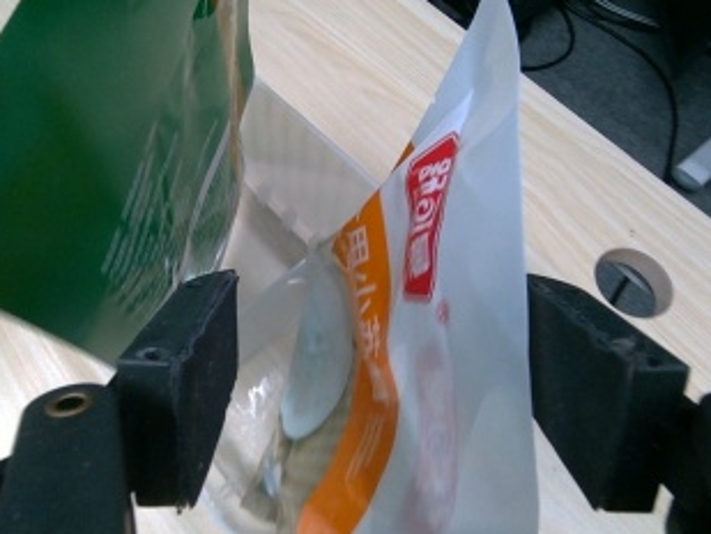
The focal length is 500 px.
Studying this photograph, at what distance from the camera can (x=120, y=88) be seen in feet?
0.330

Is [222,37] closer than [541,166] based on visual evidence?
Yes

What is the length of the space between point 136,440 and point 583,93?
152.3 centimetres

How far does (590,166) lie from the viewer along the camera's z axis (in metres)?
0.367

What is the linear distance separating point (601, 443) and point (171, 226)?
12.9cm

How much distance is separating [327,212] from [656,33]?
1.610 metres

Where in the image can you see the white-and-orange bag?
(438,293)

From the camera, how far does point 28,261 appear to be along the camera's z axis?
0.084m

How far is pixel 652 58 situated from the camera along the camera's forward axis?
144.0 cm

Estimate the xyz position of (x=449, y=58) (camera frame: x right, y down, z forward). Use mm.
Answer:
(75, -167, 405)

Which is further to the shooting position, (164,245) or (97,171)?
(164,245)

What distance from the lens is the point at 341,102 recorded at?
376 millimetres

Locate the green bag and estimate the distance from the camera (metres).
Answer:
(90, 155), 0.095 metres

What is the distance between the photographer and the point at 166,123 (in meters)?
0.130

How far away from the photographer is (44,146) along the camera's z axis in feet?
0.264

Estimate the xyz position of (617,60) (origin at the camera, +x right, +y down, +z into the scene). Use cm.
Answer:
(72.3, -57.0, 142.5)

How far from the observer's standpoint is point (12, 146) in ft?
0.239

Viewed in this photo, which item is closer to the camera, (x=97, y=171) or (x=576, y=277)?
(x=97, y=171)

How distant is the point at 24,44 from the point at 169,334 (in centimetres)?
4.8
